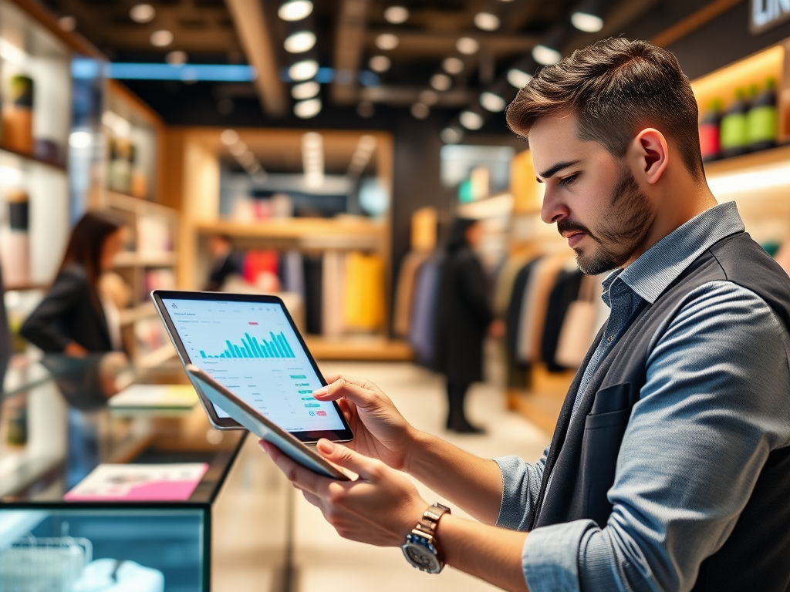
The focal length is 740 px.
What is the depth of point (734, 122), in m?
3.784
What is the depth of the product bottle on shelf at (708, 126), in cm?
402.3
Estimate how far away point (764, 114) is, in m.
3.574
